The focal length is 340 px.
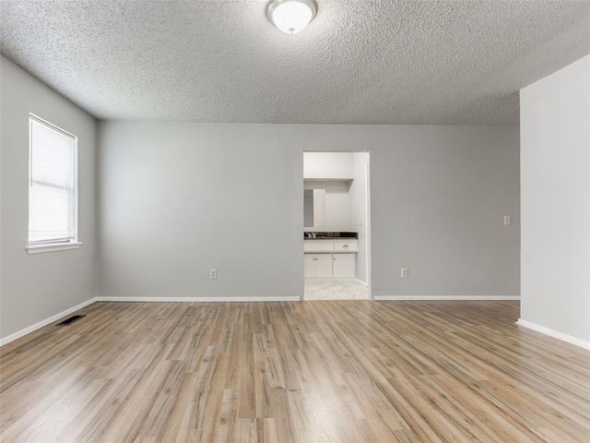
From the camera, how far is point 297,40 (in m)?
2.62

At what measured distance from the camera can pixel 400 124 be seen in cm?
488

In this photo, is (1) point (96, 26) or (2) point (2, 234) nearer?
(1) point (96, 26)

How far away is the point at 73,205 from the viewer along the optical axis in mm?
4180

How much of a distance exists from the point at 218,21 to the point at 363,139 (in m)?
2.97

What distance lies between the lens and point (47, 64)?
303 centimetres

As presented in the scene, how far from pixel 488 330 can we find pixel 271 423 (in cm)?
258

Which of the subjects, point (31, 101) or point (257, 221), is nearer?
point (31, 101)

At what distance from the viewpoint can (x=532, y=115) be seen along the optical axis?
3.45 metres

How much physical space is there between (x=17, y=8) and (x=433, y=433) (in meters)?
3.52

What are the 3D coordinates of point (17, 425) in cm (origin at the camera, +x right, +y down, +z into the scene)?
(-139, 102, 170)

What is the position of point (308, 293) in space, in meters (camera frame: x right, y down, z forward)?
(0.21, 1.13, 5.41)

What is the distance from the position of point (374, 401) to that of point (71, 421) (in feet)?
5.25

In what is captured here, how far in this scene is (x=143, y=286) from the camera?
470cm

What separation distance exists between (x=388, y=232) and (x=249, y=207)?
201cm

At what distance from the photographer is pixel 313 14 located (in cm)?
225

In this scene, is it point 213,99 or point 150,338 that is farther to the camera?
point 213,99

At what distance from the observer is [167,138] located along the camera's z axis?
15.6 ft

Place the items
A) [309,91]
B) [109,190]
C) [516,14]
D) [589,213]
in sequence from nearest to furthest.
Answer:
[516,14]
[589,213]
[309,91]
[109,190]

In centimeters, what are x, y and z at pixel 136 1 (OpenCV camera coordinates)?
(-100, -138, 214)

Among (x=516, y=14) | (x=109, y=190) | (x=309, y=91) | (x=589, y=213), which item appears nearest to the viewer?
(x=516, y=14)

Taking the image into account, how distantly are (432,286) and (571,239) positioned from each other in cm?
204

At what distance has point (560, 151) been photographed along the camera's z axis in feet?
10.3
